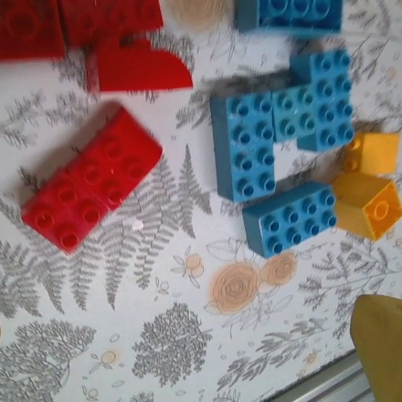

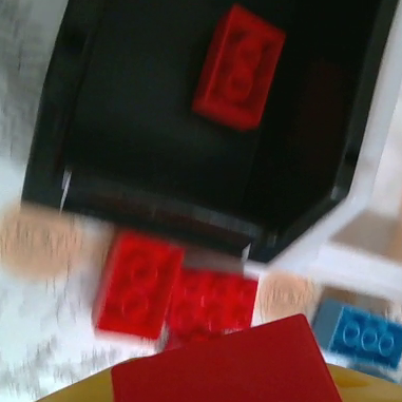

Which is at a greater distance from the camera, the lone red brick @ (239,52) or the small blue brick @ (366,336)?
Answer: the small blue brick
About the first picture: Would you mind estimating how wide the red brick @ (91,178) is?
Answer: approximately 4.5 centimetres
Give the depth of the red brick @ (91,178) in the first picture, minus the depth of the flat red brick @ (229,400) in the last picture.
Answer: 12.0 centimetres
